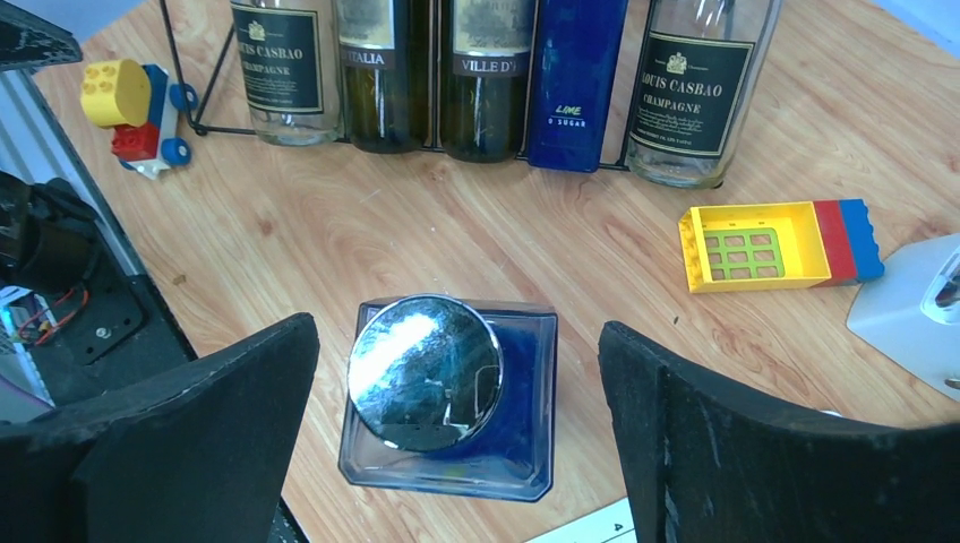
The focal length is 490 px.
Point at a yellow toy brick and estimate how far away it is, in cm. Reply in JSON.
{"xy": [114, 89], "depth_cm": 42.1}
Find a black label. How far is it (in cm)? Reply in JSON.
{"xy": [694, 68], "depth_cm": 33.3}
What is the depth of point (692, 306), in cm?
40.2
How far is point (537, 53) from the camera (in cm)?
36.9
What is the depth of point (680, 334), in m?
0.397
